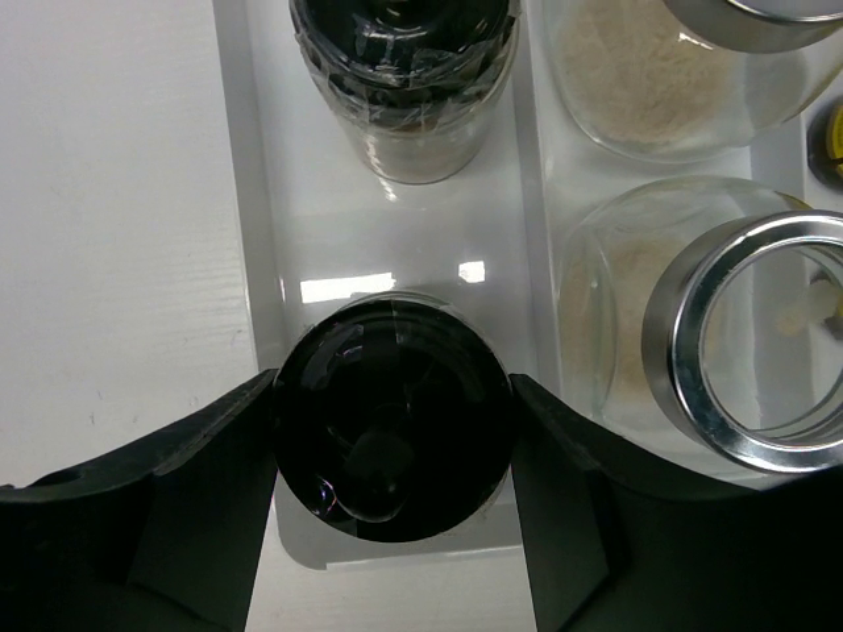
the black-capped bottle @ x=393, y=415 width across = 5.8 cm
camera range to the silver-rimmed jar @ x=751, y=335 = 22.9 cm
